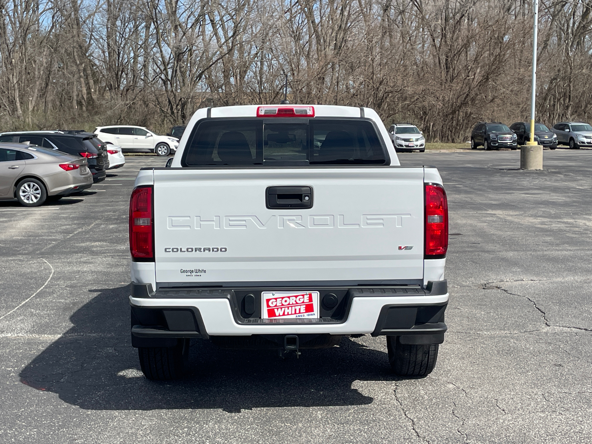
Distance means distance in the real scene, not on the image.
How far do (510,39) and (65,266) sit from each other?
45051mm

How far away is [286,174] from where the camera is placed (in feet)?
14.0

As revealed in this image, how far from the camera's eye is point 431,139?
52594 millimetres

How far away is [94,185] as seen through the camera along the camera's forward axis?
72.2 feet

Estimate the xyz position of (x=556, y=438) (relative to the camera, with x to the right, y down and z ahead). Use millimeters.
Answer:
(1510, 1257, 4039)

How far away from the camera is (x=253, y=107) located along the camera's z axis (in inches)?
226

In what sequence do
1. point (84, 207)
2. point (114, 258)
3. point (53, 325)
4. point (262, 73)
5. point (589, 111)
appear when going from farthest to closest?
point (589, 111) > point (262, 73) > point (84, 207) > point (114, 258) > point (53, 325)

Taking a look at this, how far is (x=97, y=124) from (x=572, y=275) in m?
44.9

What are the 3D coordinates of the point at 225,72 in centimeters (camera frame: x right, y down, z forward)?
(-486, -1029, 4797)

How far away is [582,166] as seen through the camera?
2723 centimetres

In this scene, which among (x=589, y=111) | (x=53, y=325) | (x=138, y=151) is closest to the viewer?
(x=53, y=325)

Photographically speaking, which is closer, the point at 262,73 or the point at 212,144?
the point at 212,144

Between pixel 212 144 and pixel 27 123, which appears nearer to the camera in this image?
pixel 212 144

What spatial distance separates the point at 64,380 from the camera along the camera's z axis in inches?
201

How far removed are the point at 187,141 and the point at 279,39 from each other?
43579 mm

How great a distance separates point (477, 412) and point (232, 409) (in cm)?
157

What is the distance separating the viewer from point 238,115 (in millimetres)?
5664

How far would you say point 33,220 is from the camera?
14.3m

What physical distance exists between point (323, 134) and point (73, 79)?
166 ft

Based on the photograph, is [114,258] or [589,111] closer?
[114,258]

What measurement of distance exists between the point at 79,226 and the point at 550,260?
8.59 meters

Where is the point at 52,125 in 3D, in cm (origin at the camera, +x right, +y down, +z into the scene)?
(-1661, -658, 4753)

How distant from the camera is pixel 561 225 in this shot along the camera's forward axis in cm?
1305
